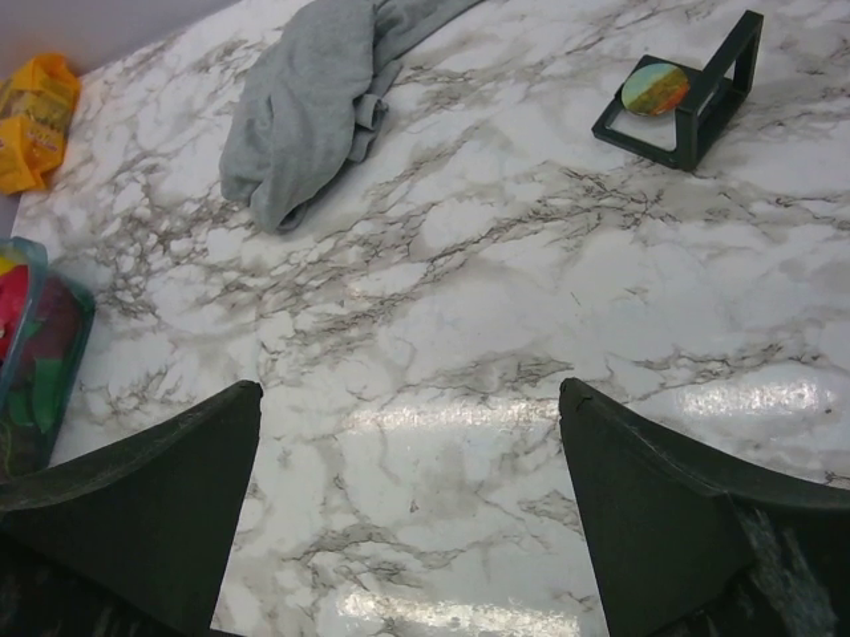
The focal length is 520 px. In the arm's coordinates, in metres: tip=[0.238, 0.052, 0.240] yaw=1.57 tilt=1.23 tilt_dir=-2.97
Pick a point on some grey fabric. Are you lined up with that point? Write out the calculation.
Grey fabric: pixel (311, 109)
Going straight down, the gripper lands at: (572, 448)
Error right in the picture ≈ -0.196 m
Error up in the picture ≈ 0.306 m
Picture right, in the arm's axes = (cos(yaw), sin(yaw)) = (cos(1.57), sin(1.57)) = (0.001, 1.000)
Picture up, in the arm's axes = (-sin(yaw), cos(yaw)) = (-1.000, 0.001)
Move = error right * picture right + error up * picture up = -0.196 * (0.001, 1.000) + 0.306 * (-1.000, 0.001) = (-0.306, -0.196) m
Target = tip + move = (0.238, 0.052) + (-0.306, -0.196) = (-0.068, -0.144) m
Distance to move = sqrt((-0.306)^2 + (-0.196)^2) = 0.363 m
Lined up (within 0.02 m)? 0.363 >= 0.02, so no
